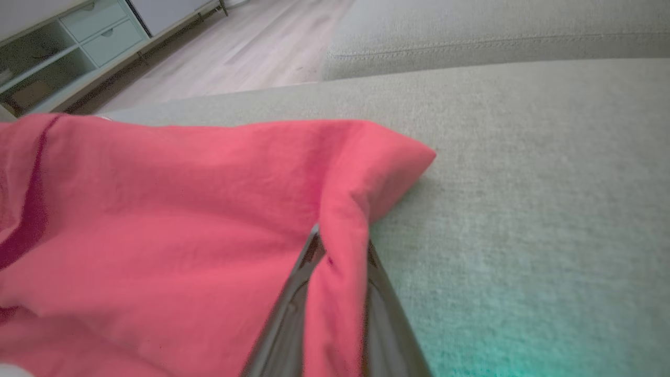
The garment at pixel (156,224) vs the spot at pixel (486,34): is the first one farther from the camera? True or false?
False.
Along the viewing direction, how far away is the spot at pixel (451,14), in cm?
It's 32.4 centimeters away.
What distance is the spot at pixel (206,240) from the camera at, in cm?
10.0 centimeters, roughly.
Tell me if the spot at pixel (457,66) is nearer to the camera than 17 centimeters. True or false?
False.
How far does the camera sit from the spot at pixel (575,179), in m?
It's about 0.103 meters away.
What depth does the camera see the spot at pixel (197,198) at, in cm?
It's about 10.7 centimeters away.
